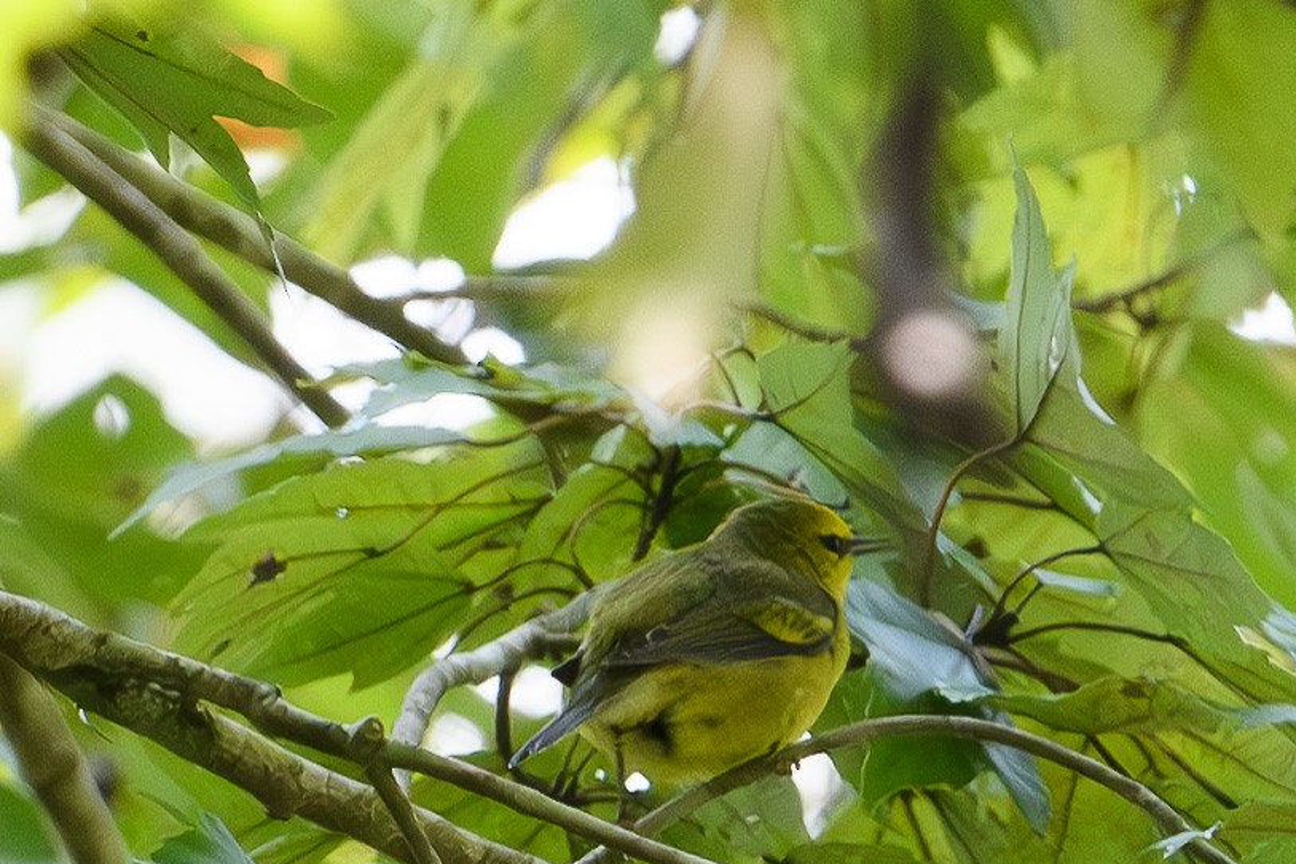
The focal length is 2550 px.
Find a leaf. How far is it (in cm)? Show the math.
Location: (359, 563)
Edge pixels: (180, 633), (541, 493)
Size in the image = √((541 - 180)² + (633 - 493)²) = 387 px
True size ≈ 9.5 cm
Depth = focal length · true size / size in the image = 2550 · 9.5 / 387 = 62.6 cm
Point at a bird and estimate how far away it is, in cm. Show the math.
Location: (713, 648)
Edge pixels: (509, 765), (853, 536)
Size in the image = √((853 - 509)² + (765 - 536)²) = 413 px
True size ≈ 11.3 cm
Depth = focal length · true size / size in the image = 2550 · 11.3 / 413 = 69.8 cm
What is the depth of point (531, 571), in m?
0.64
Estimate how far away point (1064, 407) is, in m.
0.58
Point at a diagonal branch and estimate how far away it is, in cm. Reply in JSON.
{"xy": [1032, 748], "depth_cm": 54.7}
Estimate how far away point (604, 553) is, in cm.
65.1
